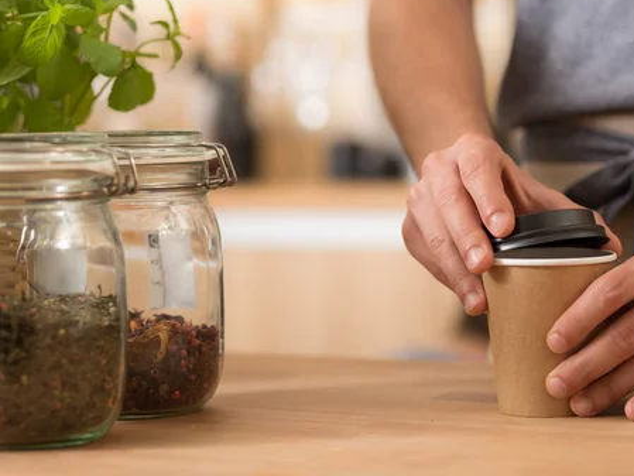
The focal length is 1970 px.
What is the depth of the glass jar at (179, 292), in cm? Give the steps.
Endpoints: (170, 130), (177, 415)
Actual size ≈ 20.9 cm
Size in the image = sqrt((177 - 170)^2 + (415 - 130)^2) = 285 px
Depth = focal length * actual size / size in the image = 1970 * 20.9 / 285 = 144.5 cm
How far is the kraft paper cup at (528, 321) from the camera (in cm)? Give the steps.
Endpoints: (549, 249), (549, 417)
Actual size ≈ 11.8 cm
Size in the image = 417 - 249 = 168 px
Depth = focal length * actual size / size in the image = 1970 * 11.8 / 168 = 138.4 cm
